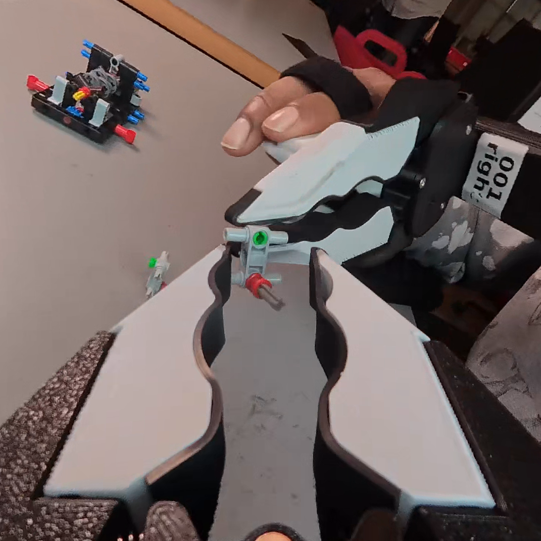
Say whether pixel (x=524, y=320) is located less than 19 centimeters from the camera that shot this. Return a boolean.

false

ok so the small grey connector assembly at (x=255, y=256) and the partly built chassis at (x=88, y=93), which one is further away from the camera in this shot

partly built chassis

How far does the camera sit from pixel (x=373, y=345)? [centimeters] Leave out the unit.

9

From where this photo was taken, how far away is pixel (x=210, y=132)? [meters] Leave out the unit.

0.45

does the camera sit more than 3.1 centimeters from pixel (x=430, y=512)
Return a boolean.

true

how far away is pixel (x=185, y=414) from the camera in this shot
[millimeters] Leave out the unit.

74

